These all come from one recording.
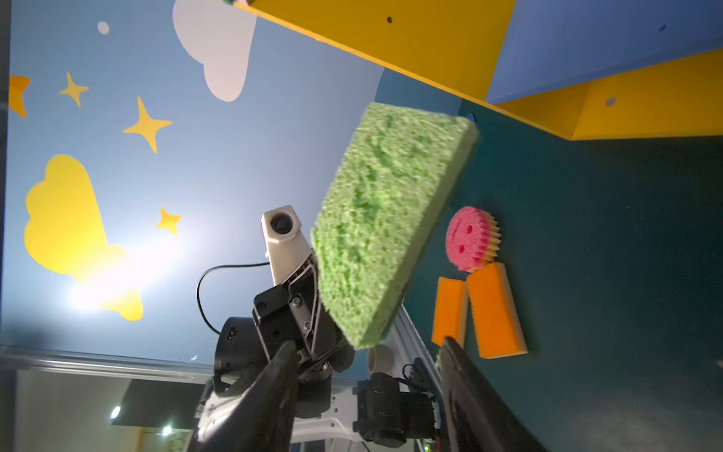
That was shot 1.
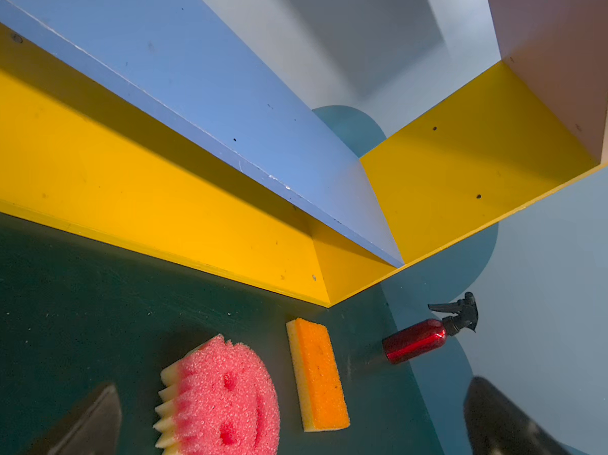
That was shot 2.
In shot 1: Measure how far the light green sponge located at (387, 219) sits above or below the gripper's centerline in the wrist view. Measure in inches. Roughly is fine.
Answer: up 1 inch
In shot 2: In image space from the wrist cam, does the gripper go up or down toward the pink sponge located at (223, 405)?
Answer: down
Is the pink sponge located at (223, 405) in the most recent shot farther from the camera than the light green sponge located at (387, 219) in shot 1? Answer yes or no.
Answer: yes
